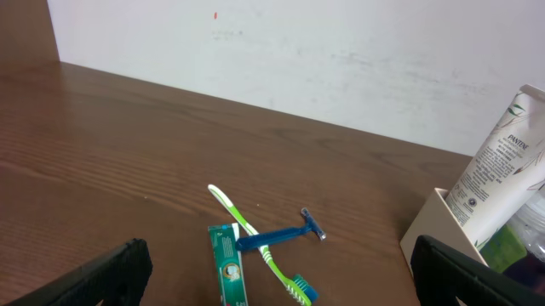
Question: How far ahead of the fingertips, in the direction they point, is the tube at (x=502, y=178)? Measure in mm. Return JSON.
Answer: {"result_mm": 137}

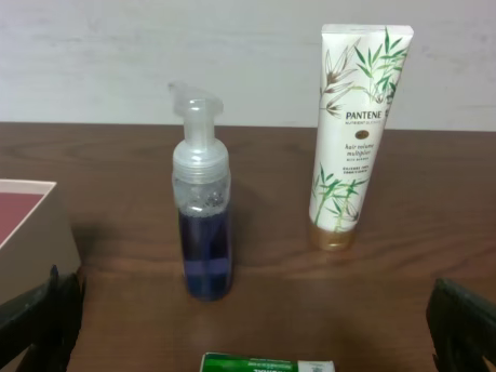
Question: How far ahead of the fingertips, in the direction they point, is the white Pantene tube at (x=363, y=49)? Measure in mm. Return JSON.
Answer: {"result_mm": 214}

